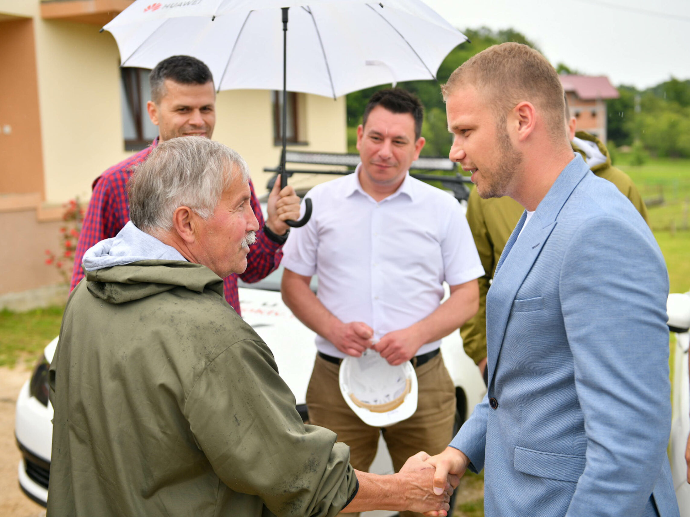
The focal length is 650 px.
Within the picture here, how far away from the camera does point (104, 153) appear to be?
10604mm

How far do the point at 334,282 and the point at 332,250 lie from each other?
0.53 ft

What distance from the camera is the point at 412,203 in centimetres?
333

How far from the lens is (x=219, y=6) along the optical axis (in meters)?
2.48

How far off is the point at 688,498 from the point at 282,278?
80.4 inches

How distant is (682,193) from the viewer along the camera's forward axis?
34.7 m

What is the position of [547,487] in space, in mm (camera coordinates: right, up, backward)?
(520, -590, -1674)

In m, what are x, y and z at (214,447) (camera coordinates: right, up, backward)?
(-0.30, -0.43, -1.49)

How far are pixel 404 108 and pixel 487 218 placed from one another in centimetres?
77

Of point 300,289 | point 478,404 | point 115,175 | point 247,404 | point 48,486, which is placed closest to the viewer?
point 247,404

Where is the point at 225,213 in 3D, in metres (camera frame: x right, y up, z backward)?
(-0.33, 0.12, -1.77)

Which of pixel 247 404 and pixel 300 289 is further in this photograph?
pixel 300 289

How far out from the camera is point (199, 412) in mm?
1475

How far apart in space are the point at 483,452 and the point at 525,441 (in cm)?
53

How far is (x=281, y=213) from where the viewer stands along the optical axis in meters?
2.94

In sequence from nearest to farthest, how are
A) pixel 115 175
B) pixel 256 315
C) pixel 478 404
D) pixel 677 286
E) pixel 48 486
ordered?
pixel 48 486 < pixel 478 404 < pixel 115 175 < pixel 256 315 < pixel 677 286

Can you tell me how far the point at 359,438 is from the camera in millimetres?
3266

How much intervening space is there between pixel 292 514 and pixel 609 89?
6553 cm

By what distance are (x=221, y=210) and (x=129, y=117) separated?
1038 cm

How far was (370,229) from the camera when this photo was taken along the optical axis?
10.8 feet

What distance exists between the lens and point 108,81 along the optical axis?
10589 millimetres

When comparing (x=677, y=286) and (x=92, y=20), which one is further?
(x=677, y=286)

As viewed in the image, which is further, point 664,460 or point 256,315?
point 256,315
